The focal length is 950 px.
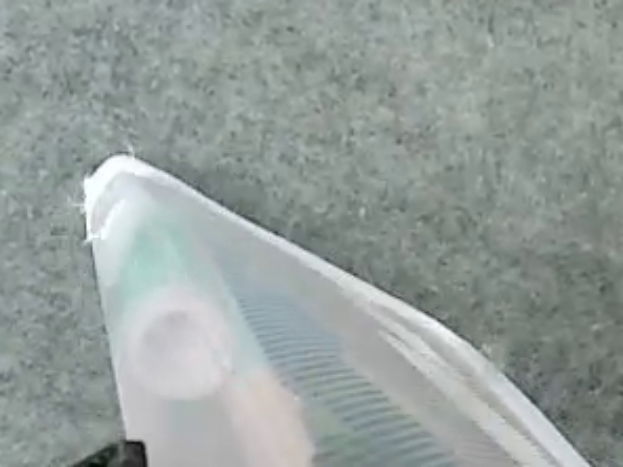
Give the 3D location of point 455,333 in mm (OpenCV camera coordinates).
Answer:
(44, 31, 300)

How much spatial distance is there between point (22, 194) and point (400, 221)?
0.377 ft

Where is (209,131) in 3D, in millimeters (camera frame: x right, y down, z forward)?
(-31, -31, 290)

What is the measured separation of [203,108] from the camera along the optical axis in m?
0.291

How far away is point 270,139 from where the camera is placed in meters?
0.295

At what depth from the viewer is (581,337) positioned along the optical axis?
310 mm

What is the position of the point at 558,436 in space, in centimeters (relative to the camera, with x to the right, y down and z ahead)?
(7.6, 6.3, 30.3)

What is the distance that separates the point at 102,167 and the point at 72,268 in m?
0.031

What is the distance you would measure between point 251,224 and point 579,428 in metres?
0.121

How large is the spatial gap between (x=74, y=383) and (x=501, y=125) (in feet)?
0.508

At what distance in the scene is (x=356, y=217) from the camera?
11.74 inches

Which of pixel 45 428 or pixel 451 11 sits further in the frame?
pixel 451 11

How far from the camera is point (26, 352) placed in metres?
0.268

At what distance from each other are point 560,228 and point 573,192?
12 mm

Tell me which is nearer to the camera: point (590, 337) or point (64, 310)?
point (64, 310)

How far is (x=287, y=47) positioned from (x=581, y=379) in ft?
0.451

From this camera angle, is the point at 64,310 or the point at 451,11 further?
the point at 451,11

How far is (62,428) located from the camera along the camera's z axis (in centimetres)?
26.7

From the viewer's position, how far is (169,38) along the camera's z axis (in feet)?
0.956

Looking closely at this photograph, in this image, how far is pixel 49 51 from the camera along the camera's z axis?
0.282 metres

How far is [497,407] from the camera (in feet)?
0.987
